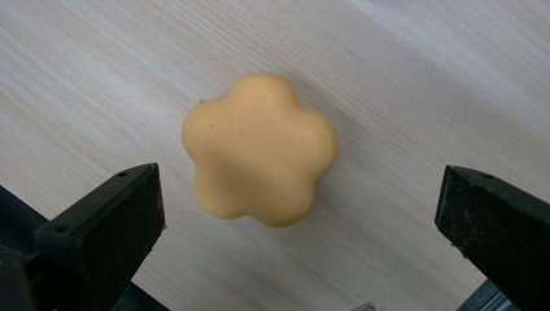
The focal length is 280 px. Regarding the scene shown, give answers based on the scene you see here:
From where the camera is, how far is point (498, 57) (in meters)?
0.13

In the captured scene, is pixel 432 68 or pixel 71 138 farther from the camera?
pixel 71 138

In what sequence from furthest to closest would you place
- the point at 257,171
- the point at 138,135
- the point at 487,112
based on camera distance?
the point at 138,135
the point at 487,112
the point at 257,171

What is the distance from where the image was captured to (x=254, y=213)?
0.11 meters

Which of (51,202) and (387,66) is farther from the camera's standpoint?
(51,202)

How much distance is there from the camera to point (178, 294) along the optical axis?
161 mm

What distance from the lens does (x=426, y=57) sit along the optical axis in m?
0.13

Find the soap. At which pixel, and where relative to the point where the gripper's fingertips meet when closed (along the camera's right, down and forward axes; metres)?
(260,149), offset (-0.014, -0.009, -0.004)

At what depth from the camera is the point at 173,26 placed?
14.3cm

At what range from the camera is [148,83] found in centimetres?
14.8

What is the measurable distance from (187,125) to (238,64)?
0.149 feet

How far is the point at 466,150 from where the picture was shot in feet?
0.43

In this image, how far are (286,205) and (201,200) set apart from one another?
1.41 inches

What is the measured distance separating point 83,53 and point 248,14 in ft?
0.30

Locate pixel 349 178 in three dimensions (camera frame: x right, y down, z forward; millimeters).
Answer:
(37, 11, 141)

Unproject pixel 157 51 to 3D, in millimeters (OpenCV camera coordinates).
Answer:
(-61, -54, 145)

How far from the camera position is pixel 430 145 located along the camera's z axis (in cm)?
13.4
